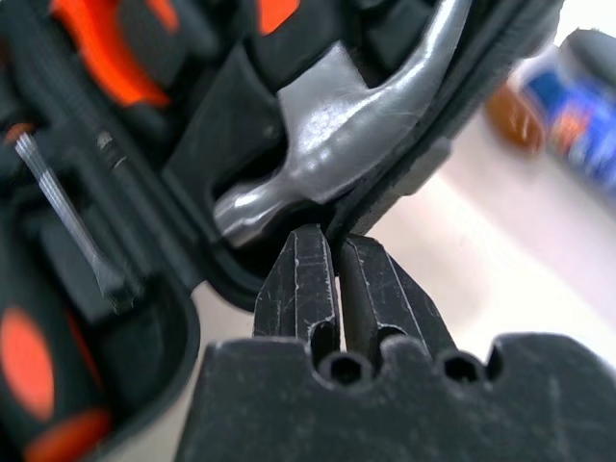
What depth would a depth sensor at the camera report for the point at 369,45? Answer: 0.090 meters.
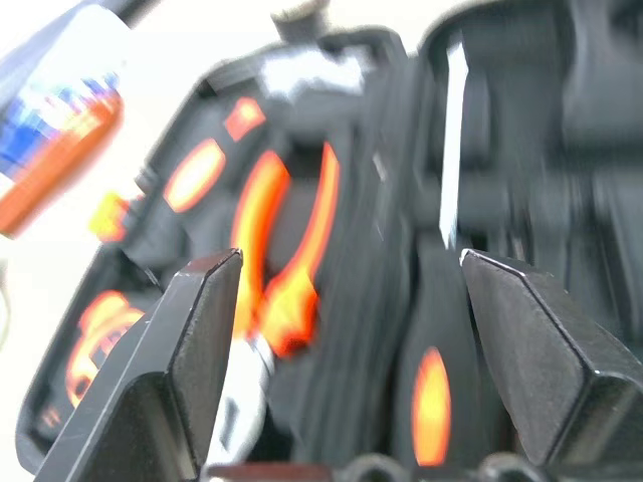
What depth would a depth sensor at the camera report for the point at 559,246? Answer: 0.120 meters.
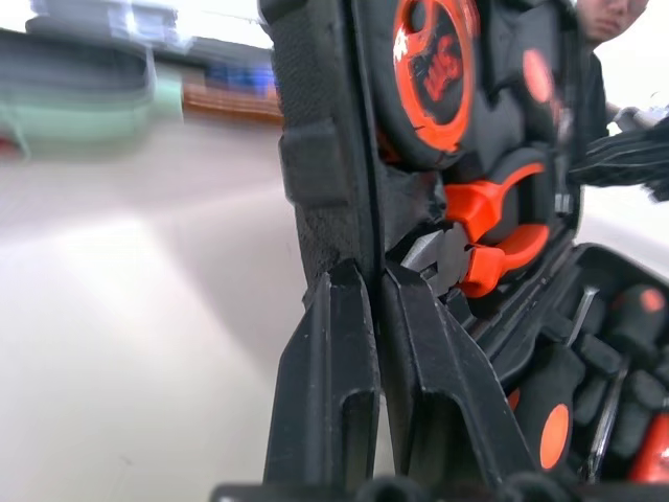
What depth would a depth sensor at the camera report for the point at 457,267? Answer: 0.136 meters.
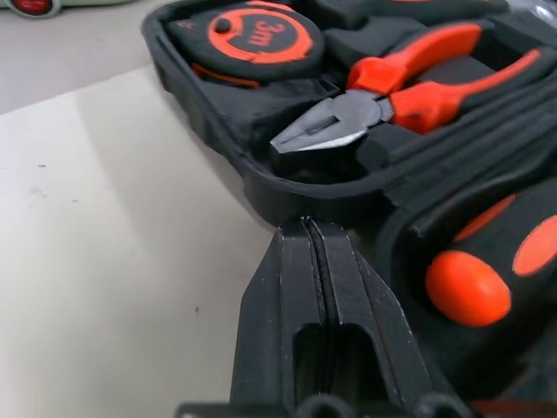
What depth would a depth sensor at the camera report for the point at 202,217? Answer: 0.116 meters.
